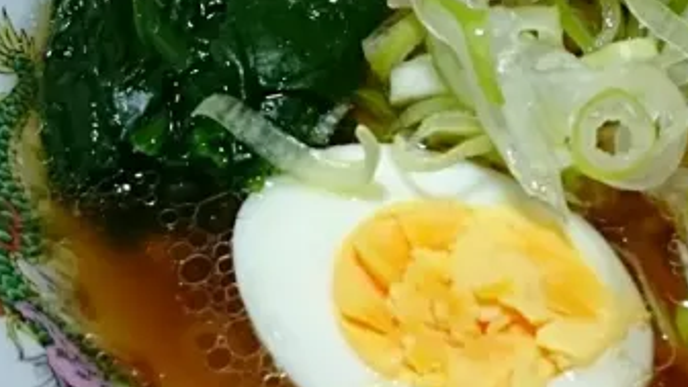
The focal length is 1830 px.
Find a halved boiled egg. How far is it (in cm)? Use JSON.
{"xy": [445, 316], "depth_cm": 22.9}
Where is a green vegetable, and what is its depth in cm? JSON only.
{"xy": [197, 33], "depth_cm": 25.9}
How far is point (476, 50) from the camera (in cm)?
24.3
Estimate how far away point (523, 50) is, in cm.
24.8
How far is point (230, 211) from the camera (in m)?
0.255
